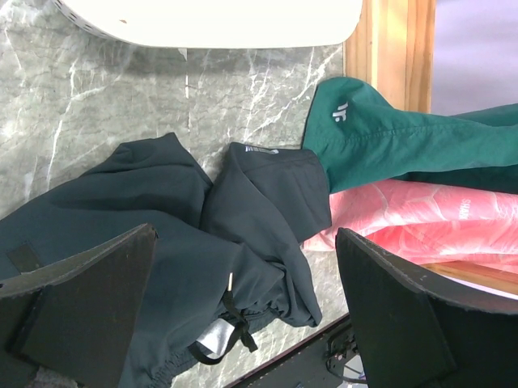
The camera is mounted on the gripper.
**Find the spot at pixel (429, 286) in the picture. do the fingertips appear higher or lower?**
higher

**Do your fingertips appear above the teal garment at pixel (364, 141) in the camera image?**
no

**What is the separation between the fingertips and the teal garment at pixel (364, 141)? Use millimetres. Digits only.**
299

